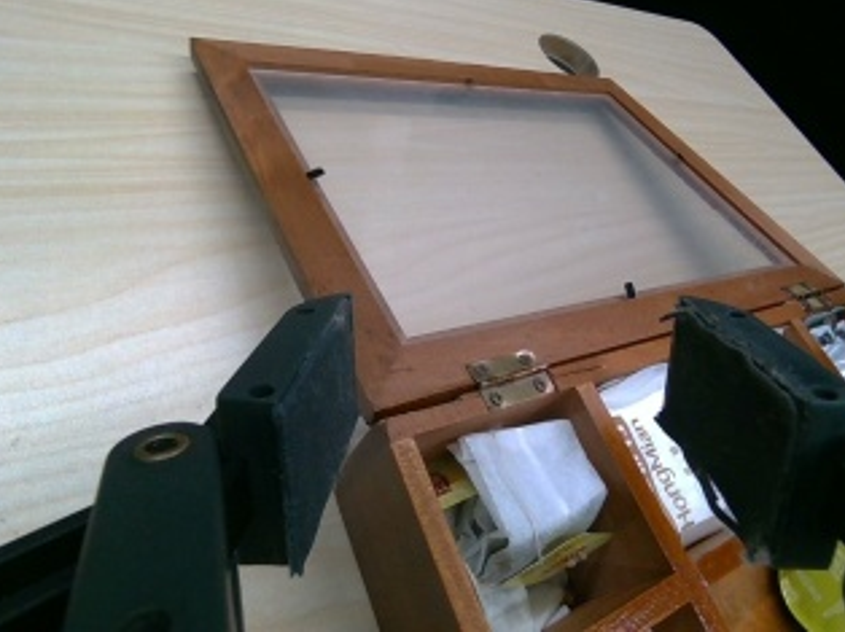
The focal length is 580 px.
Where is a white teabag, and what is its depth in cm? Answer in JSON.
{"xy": [531, 471], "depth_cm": 15.8}
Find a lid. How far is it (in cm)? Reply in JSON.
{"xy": [488, 194], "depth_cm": 29.0}
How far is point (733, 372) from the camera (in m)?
0.08
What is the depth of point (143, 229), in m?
0.20
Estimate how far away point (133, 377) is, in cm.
17.2
